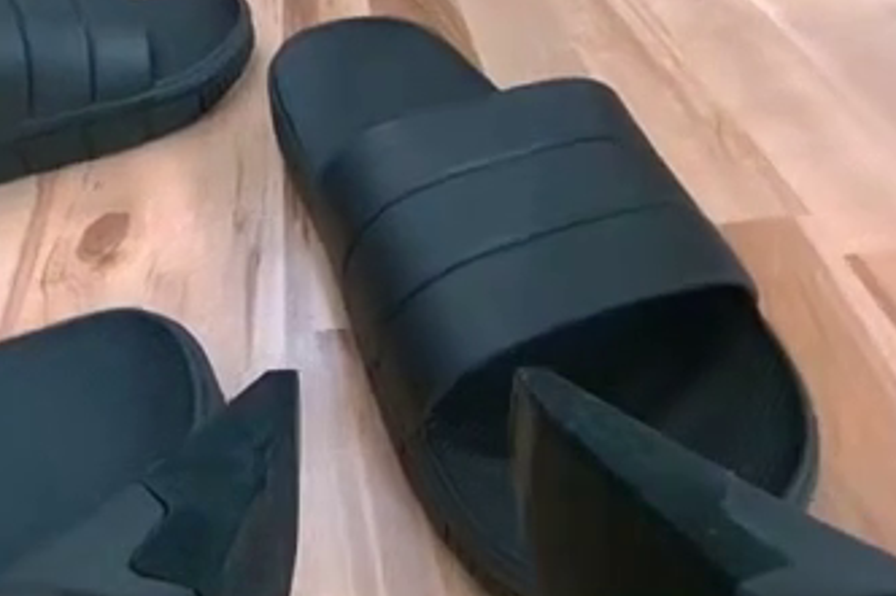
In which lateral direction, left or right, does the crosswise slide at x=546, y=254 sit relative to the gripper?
right

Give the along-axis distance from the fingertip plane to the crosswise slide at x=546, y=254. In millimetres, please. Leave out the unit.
96

